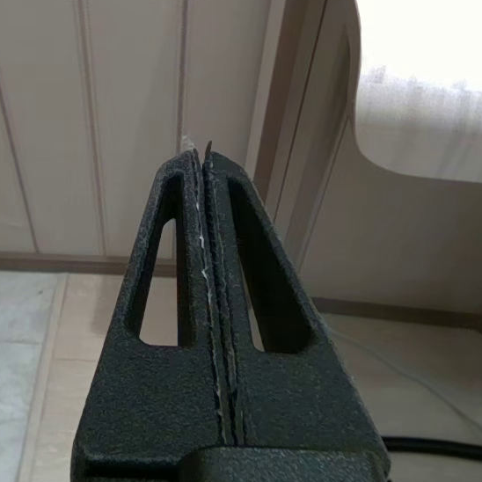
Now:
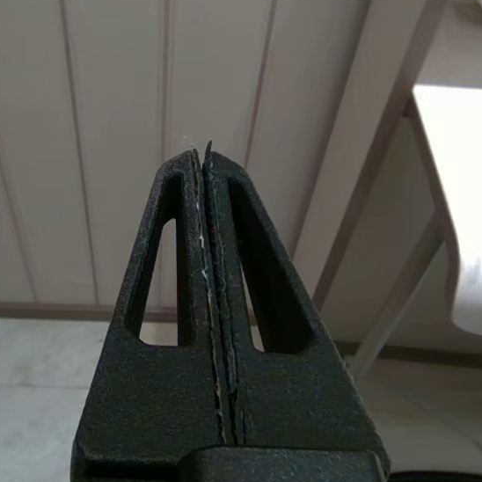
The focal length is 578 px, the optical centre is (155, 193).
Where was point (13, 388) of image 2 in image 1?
out of view
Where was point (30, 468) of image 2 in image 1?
out of view
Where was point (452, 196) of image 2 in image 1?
out of view
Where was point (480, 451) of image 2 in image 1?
[459, 418]
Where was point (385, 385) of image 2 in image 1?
[355, 345]
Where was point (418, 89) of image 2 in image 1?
out of view
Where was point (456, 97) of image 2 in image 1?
out of view
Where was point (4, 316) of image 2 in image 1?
out of view
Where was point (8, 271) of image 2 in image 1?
out of view
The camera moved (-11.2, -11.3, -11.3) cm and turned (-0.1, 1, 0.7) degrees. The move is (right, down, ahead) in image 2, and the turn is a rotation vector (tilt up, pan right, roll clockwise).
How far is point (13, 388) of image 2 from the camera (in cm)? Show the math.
In image 1: out of view, so can't triangulate
Estimated depth: about 105.6 cm
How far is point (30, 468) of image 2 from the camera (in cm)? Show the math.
In image 1: out of view, so can't triangulate
Estimated depth: about 96.7 cm
